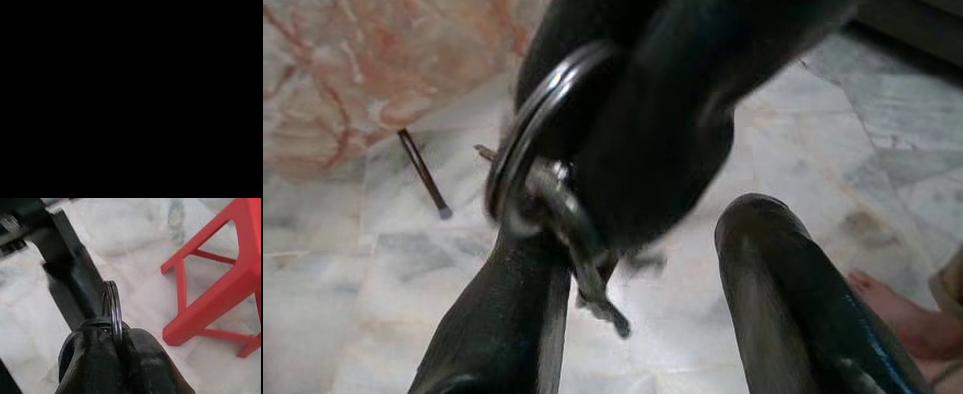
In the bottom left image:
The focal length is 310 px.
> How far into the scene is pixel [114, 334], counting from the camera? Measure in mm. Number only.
84
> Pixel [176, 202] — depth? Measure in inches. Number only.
53.6
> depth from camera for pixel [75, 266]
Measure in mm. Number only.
141
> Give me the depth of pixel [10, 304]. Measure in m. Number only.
0.882
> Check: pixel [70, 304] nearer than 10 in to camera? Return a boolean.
True
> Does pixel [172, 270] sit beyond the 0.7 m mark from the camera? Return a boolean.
True
